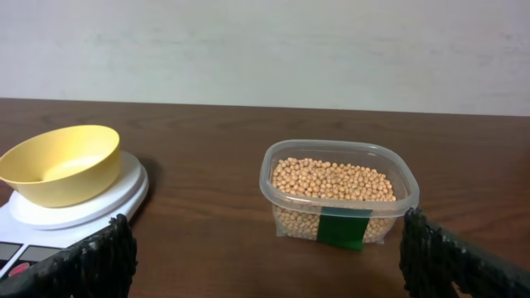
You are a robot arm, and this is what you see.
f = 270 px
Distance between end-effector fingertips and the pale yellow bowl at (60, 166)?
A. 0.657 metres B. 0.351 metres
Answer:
B.
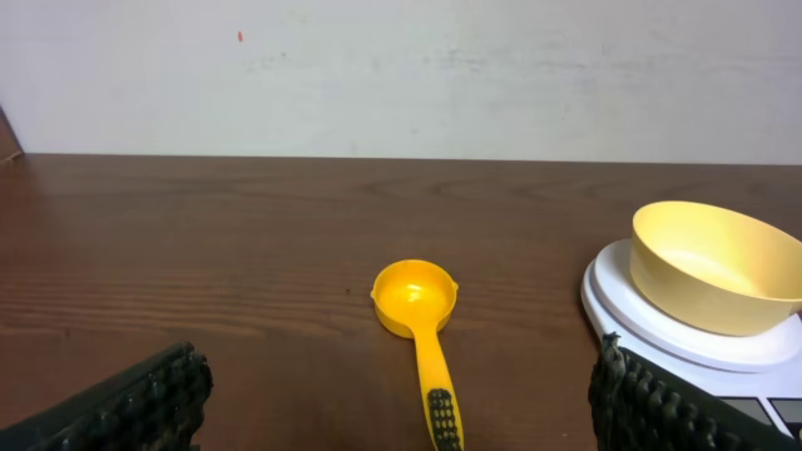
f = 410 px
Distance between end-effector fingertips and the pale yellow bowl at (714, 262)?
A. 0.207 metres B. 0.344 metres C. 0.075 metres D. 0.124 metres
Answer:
B.
